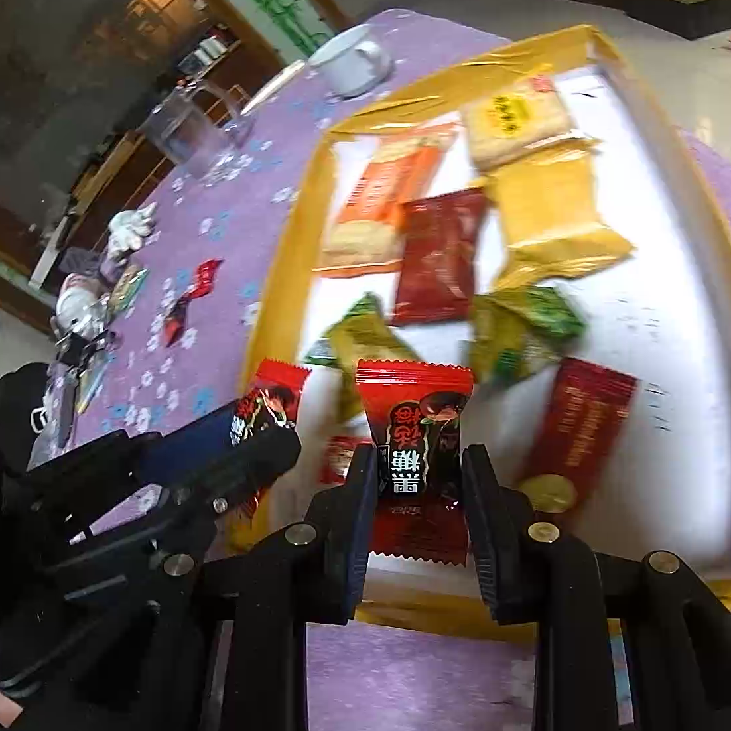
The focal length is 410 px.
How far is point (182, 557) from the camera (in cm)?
6.6
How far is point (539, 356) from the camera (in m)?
0.16
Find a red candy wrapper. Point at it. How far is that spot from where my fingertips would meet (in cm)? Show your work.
Where the fingertips would meet: pixel (419, 464), depth ≈ 12.9 cm
Red candy wrapper: pixel (436, 282), depth ≈ 19.2 cm
Ahead = object depth - fingertip depth = 19.2 - 12.9 = 6.3 cm
Right of the fingertips ≈ 0.9 cm
Down from the fingertips ≈ -6.9 cm
Straight-line distance = √(ahead² + right² + down²) = √(6.3² + 0.9² + (-6.9)²) = 9.4 cm
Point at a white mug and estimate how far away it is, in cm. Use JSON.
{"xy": [351, 60], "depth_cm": 35.6}
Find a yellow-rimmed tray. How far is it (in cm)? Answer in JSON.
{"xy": [399, 596], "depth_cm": 14.1}
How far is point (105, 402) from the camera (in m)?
0.39
